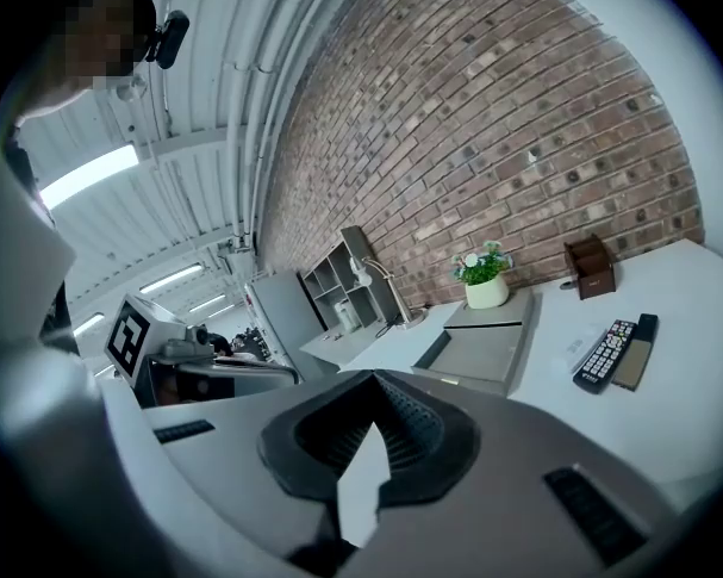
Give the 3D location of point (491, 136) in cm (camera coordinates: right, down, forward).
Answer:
(41.3, -49.4, 38.8)

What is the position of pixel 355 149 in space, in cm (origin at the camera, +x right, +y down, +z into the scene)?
(-4.0, -73.5, 80.7)

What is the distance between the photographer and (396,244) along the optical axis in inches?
35.13

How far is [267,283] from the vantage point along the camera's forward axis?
1.863 metres

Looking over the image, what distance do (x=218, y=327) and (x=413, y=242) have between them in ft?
14.724

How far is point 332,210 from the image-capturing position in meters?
1.161

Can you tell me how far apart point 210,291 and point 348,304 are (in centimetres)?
400.9

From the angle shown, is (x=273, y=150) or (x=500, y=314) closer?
(x=500, y=314)

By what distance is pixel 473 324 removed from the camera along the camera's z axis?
0.434 metres

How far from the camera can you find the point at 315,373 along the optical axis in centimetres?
187.3

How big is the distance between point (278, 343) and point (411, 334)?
1.581 meters

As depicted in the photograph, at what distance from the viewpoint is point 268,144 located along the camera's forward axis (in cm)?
135.0

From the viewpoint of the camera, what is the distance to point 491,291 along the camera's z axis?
0.439 m

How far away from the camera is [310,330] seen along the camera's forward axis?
6.506 feet

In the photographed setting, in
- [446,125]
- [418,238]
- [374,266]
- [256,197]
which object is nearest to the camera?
[446,125]

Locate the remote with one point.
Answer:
(606, 352)

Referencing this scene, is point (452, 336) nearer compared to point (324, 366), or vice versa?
point (452, 336)

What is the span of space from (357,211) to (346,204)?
0.375ft
